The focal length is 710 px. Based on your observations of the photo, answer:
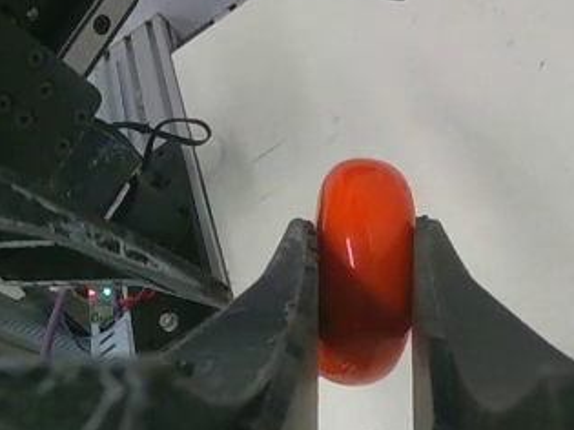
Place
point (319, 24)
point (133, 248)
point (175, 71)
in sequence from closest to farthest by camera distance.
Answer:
point (133, 248) < point (319, 24) < point (175, 71)

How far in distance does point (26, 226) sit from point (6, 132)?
55 mm

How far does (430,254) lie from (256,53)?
21.96 inches

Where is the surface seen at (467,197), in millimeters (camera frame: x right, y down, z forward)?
(117, -11, 451)

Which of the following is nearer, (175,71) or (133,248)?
(133,248)

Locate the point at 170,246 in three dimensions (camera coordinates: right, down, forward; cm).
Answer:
(-8.7, 2.3, 56.0)

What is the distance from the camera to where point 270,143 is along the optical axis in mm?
581

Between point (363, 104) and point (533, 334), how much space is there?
470 mm

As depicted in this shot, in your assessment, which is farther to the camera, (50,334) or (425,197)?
(50,334)

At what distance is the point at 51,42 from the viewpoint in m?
0.214

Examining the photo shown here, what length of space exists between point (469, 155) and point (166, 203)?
0.244m

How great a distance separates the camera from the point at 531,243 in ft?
1.350

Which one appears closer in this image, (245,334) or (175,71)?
(245,334)

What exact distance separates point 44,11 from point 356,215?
0.419ft

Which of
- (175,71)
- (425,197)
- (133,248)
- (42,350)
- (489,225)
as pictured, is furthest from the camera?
(175,71)

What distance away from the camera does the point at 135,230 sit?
21.51 inches

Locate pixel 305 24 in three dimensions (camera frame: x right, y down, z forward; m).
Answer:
(0.017, -0.173, 0.635)

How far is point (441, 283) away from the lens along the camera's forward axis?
10.5 cm

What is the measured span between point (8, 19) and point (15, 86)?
0.018 m

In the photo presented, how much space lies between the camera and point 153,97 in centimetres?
69.7

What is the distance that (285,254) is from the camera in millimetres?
120

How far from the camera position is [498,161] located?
1.482ft

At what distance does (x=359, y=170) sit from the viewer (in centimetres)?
14.7
